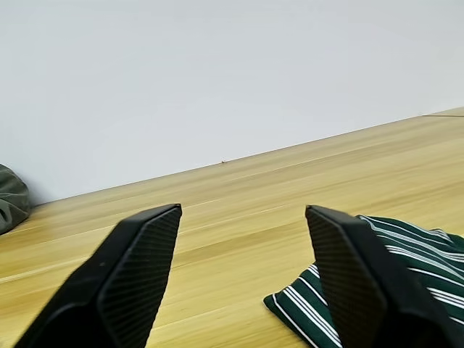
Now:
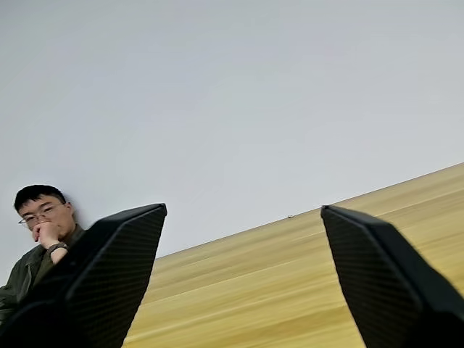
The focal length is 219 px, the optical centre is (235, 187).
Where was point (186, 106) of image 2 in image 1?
[118, 11]
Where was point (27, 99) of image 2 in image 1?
out of view
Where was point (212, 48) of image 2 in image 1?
out of view
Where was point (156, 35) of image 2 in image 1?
out of view
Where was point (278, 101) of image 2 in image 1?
[231, 29]
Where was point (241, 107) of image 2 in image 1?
[188, 26]
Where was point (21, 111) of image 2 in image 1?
out of view
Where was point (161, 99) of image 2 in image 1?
out of view
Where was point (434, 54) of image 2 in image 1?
[386, 11]
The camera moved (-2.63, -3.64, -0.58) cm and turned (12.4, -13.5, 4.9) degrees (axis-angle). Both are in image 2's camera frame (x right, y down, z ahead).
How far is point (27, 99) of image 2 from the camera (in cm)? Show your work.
In image 1: out of view, so can't triangulate
Depth by eye ≈ 76.5 cm
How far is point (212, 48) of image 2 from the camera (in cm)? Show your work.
In image 1: out of view, so can't triangulate
Depth by eye ≈ 70.9 cm
